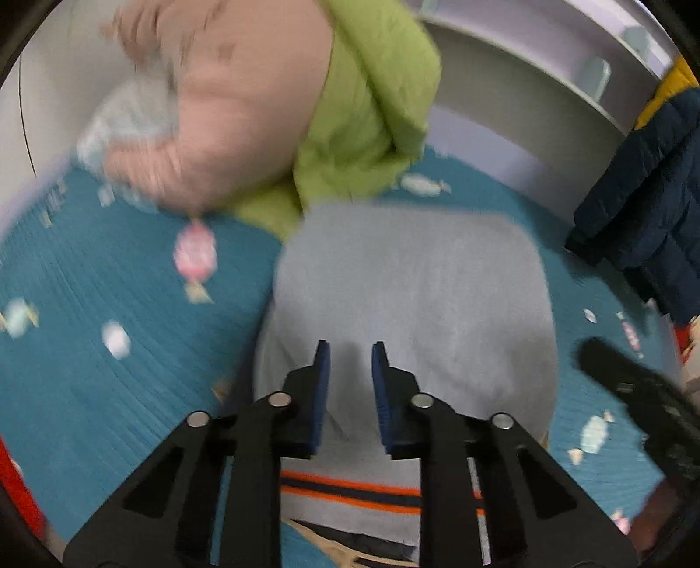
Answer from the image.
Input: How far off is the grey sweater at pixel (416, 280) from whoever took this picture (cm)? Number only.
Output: 19.8
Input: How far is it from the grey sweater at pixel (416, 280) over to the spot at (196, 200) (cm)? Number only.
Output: 27.5
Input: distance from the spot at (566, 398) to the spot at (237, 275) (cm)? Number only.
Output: 53.3
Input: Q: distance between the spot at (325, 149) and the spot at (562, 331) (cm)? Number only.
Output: 50.5
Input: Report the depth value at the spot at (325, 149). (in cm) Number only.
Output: 32.3
